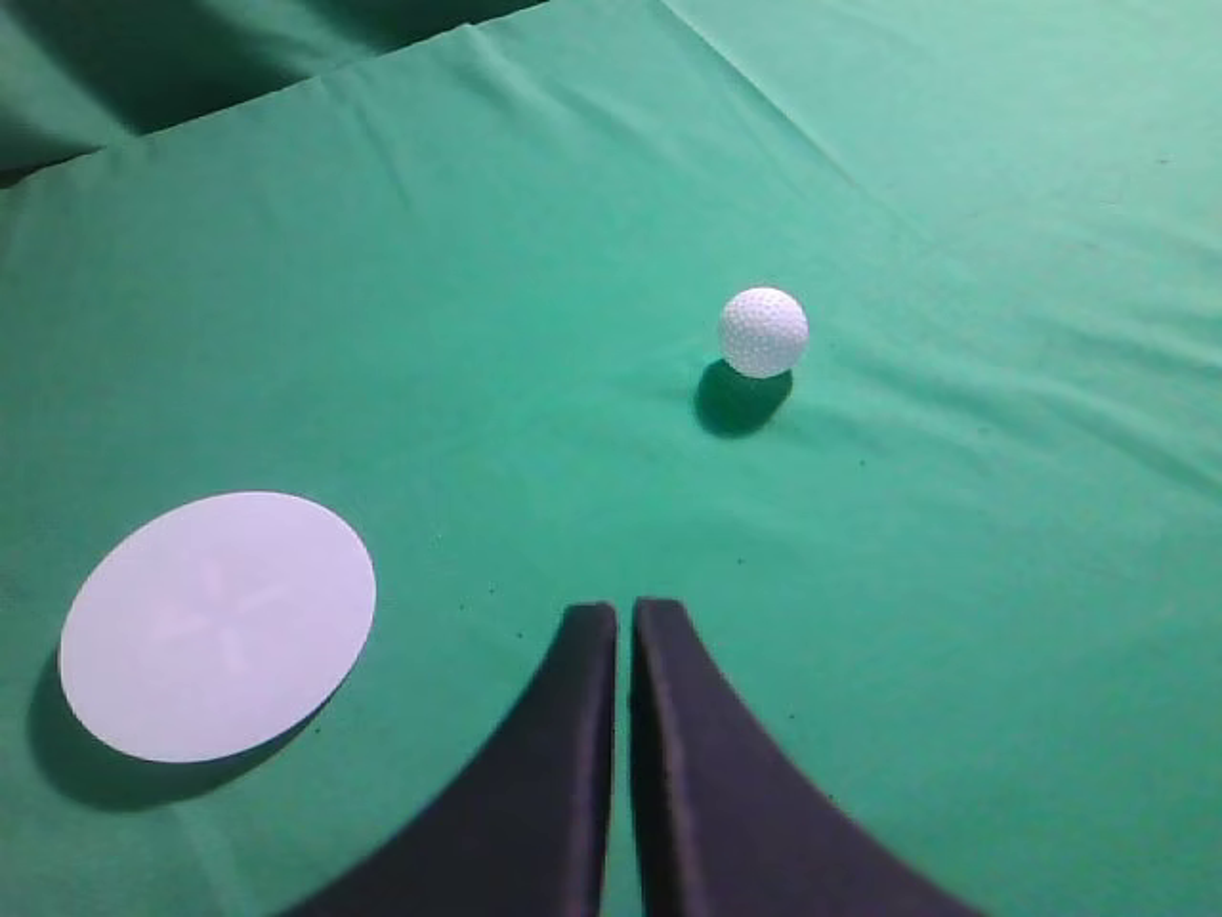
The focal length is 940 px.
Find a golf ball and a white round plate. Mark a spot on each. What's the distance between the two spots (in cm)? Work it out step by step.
Golf ball: at (766, 333), depth: about 40.2 cm
White round plate: at (222, 621), depth: about 37.5 cm
Gap in the image plane: about 25.0 cm
Depth gap = 40.2 - 37.5 = 2.7 cm
Total distance = sqrt(gap in the image plane^2 + depth gap^2) = sqrt(25.0^2 + 2.7^2) = 25.1 cm
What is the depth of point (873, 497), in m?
0.38
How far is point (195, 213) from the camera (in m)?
0.57
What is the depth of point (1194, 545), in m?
0.35
